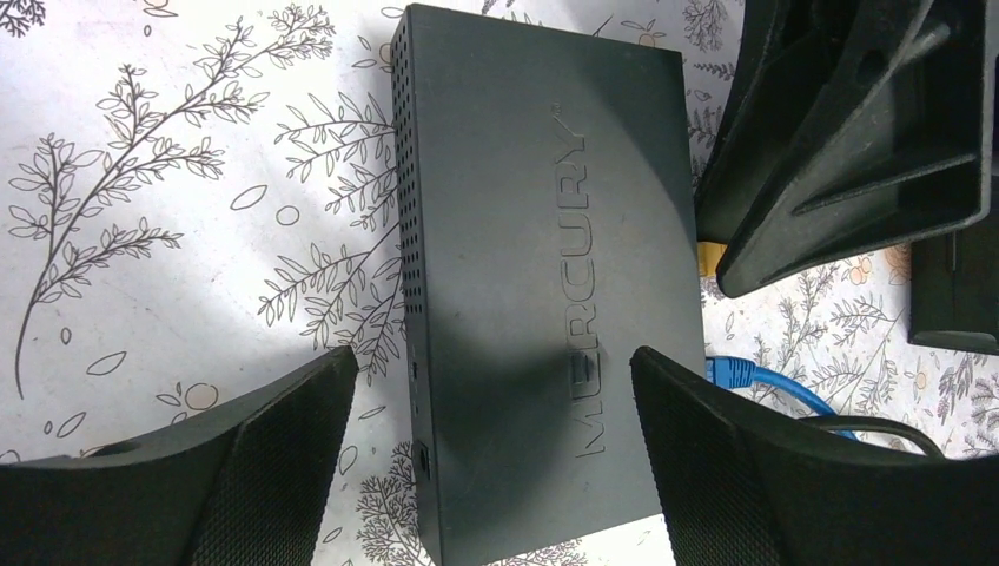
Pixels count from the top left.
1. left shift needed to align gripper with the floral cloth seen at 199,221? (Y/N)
Y
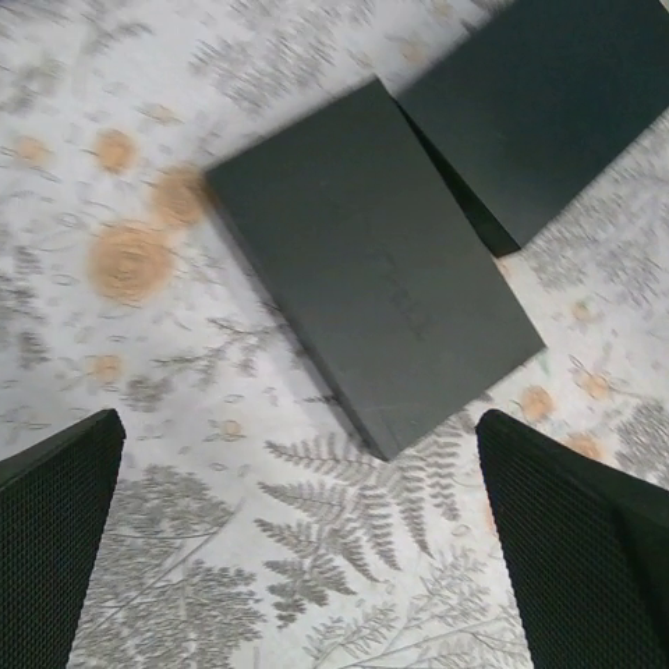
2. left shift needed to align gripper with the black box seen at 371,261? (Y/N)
N
